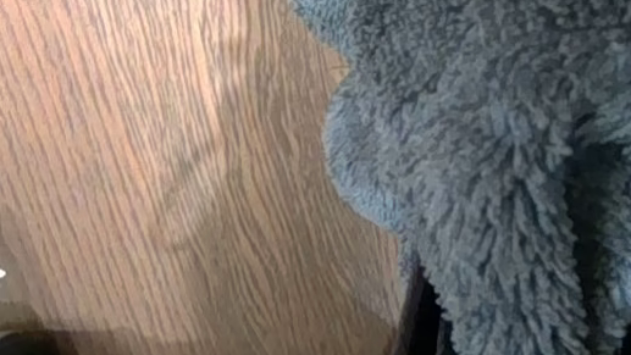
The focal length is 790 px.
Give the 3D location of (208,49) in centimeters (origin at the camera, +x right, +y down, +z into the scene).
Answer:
(-6.1, -7.6, 47.6)

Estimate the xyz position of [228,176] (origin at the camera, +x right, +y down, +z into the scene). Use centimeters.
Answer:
(-5.3, -0.1, 50.8)

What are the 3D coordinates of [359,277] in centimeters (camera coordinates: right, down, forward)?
(2.9, 6.5, 52.2)

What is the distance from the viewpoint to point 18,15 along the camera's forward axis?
488mm

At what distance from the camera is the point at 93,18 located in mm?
481

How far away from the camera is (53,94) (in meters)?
0.505

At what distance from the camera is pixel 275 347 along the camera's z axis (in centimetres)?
55.5

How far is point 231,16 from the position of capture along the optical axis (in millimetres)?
466

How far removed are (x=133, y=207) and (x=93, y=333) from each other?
0.105 meters

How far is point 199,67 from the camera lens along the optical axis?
0.482 m

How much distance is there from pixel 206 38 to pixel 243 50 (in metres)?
0.022

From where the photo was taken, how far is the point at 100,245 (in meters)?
0.544

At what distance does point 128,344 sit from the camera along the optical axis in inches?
22.56

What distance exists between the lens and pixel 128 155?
51.3 cm
